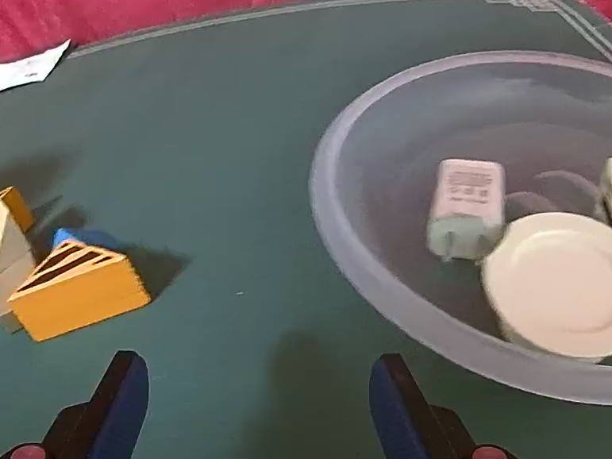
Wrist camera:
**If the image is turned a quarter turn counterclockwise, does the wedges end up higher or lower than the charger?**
lower

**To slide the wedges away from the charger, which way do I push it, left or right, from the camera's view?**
left

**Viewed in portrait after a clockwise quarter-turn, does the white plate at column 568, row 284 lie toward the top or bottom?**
bottom

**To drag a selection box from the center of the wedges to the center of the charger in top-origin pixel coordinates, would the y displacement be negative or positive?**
negative

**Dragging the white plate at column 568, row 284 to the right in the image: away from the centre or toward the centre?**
away from the centre

